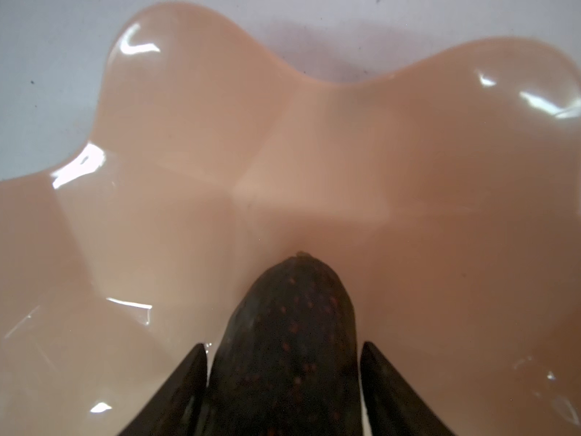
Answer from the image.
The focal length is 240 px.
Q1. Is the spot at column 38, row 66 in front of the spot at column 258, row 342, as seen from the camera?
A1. no

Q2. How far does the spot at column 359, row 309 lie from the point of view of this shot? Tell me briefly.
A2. Depth: 112 millimetres.

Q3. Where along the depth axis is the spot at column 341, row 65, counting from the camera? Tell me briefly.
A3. Somewhere near 129 millimetres.

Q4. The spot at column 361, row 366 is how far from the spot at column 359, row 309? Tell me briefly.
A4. ~24 millimetres

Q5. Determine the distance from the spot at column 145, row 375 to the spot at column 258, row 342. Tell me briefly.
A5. roughly 78 millimetres

